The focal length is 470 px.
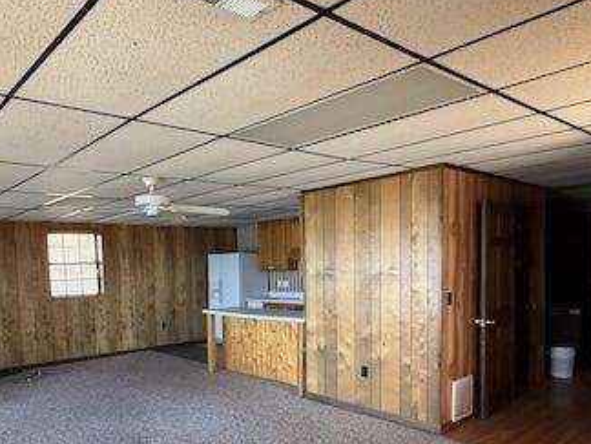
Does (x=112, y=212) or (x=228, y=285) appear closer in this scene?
(x=112, y=212)

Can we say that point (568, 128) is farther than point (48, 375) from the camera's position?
No

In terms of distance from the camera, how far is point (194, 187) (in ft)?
14.7

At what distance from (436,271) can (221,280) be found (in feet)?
16.1

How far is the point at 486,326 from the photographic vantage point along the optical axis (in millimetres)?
4488

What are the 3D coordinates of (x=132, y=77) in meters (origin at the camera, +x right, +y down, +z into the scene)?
(-0.66, -0.55, 1.86)

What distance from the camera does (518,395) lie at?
205 inches

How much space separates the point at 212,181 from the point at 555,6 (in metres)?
2.98

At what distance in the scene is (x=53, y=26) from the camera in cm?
143

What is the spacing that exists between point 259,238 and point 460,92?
6121mm

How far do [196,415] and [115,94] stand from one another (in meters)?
3.26

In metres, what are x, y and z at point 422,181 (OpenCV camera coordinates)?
(0.97, -0.28, 4.27)

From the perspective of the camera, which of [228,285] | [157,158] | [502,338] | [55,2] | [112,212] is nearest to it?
[55,2]

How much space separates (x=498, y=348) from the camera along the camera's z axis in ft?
16.1

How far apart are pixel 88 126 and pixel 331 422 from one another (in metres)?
3.18

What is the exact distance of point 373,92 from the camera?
7.56 ft

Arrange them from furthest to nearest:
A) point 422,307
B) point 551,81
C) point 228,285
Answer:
point 228,285 > point 422,307 > point 551,81

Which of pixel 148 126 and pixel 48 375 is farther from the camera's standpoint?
pixel 48 375

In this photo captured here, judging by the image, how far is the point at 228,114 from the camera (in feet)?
7.91

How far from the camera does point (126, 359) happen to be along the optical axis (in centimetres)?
685

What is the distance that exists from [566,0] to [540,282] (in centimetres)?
470

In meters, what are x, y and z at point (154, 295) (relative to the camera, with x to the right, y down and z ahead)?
(-2.58, 1.32, 8.01)

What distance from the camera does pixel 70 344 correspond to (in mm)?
6729
